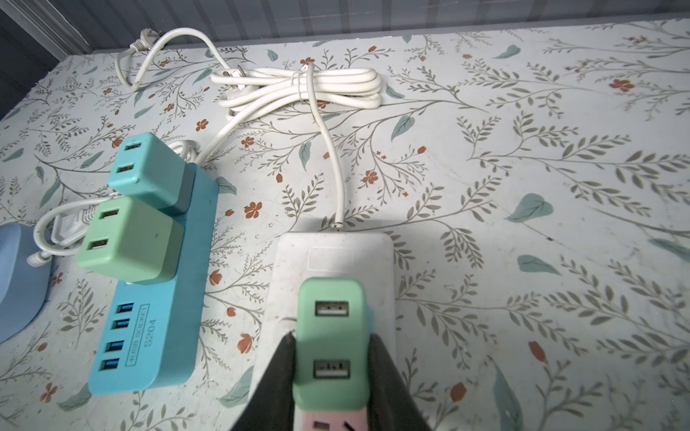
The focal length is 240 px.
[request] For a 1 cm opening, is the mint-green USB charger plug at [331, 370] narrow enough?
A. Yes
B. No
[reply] B
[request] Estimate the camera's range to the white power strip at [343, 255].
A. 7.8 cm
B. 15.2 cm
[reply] B
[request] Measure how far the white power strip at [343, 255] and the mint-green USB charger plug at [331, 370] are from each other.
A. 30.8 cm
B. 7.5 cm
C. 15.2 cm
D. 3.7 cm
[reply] B
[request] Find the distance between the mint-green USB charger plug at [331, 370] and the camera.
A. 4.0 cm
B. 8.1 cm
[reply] B
